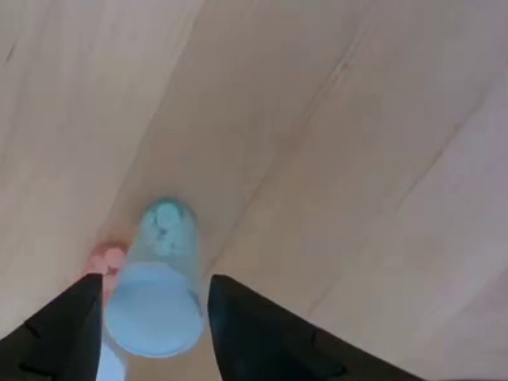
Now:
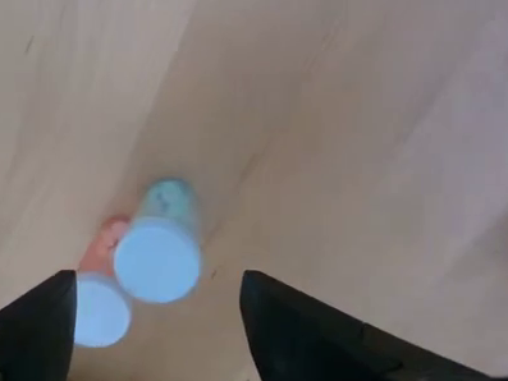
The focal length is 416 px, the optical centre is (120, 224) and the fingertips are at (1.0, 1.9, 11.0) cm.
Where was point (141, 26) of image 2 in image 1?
[136, 33]
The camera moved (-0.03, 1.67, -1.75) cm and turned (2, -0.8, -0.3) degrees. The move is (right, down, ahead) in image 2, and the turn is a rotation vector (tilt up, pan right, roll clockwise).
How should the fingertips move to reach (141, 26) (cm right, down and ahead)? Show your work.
Match in image 1: (136, 33)
Lens distortion: small
With the camera's turn undone = (136, 33) rotated by (-2, 0.8, 0.3) degrees = (142, 50)
Parallax in y = 50 − 26 = 24 px
Pixels from centre = 50 − 224 = -174 px
Depth = (focal length × move down − pixels from centre × move ahead) / parallax = (416 × 1.67 − (-174) × (-1.75)) / 24 = (694.72 − 304.5) / 24 = 390.22 / 24 = 16.3 cm
Right of the camera = (x − centre x) × depth / focal length = (141 − 120) × 16.3 / 416 = 0.8 cm
Down from the camera = (y − centre y) × depth / focal length = (26 − 224) × 16.3 / 416 = -7.8 cm
From the fingertips = (right, down, depth) − fingertips = (0.8, -7.8, 16.3) − (1.0, 1.9, 11.0) = (-0.2, -9.7, 5.3) cm
If I closed now, would that point be between the fingertips? no
